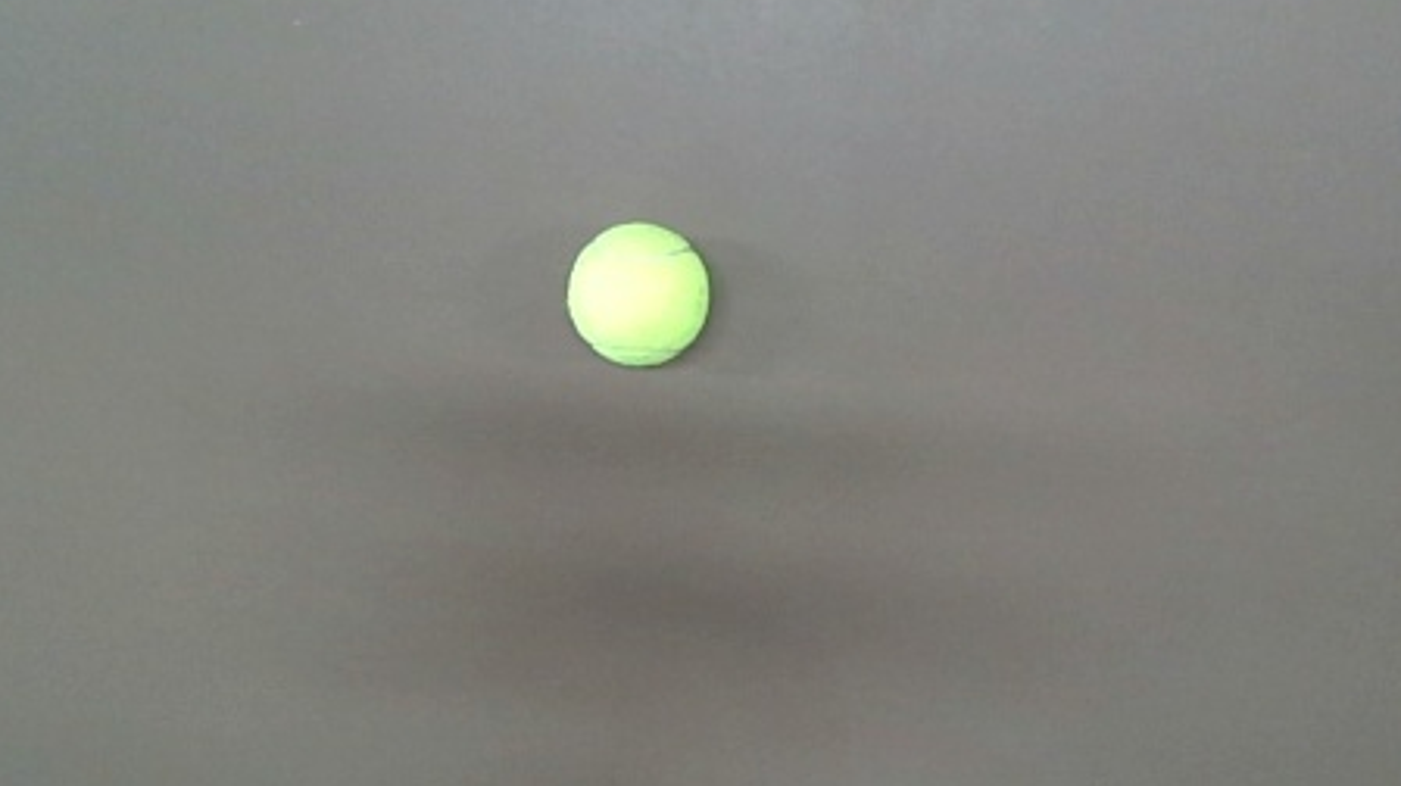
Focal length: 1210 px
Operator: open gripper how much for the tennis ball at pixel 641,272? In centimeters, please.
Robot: 6.3
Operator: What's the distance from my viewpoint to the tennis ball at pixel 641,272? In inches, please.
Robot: 21.6
